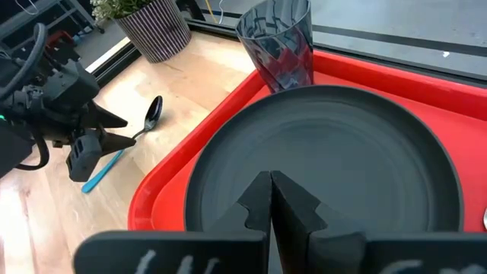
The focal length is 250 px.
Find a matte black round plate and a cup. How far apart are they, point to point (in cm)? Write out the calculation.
Matte black round plate: pixel (330, 134), depth: about 28.2 cm
Cup: pixel (284, 54), depth: about 27.5 cm
Gap across the image: about 10.4 cm
Depth gap = 28.2 - 27.5 = 0.7 cm
Distance = sqrt(gap across the image^2 + depth gap^2) = sqrt(10.4^2 + 0.7^2) = 10.4 cm
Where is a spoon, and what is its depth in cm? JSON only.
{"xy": [153, 115], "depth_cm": 42.1}
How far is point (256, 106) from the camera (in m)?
0.32
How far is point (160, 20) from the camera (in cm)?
50.1
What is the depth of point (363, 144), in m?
0.26
